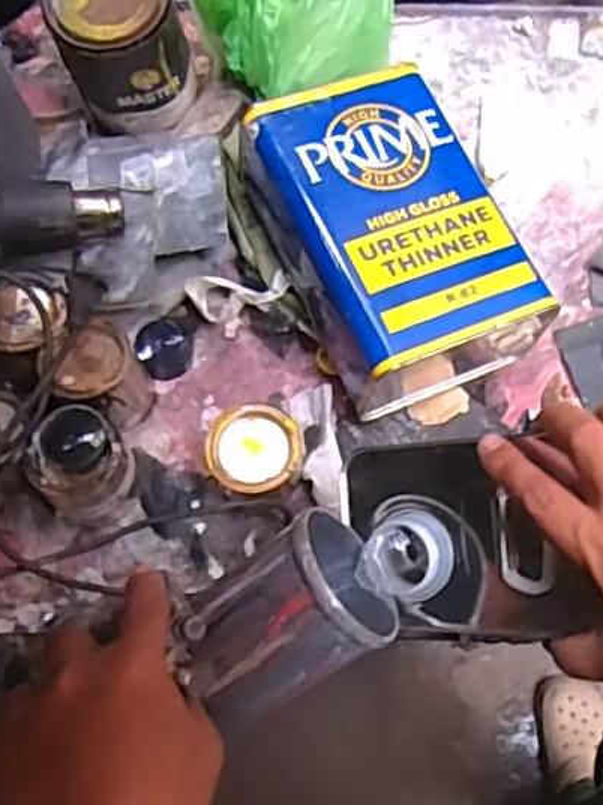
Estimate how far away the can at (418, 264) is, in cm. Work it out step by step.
Endpoints: (332, 83), (463, 385)
Real size ≈ 27.7 cm
Apparent size = √((463 - 332)² + (385 - 83)²) = 329 px
Focal length ≈ 850 px
Depth = focal length × real size / apparent size = 850 × 27.7 / 329 = 71.6 cm
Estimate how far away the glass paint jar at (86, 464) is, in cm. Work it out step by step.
Endpoints: (80, 403), (80, 524)
Real size ≈ 9.4 cm
Apparent size = 524 - 403 = 121 px
Depth = focal length × real size / apparent size = 850 × 9.4 / 121 = 66.0 cm
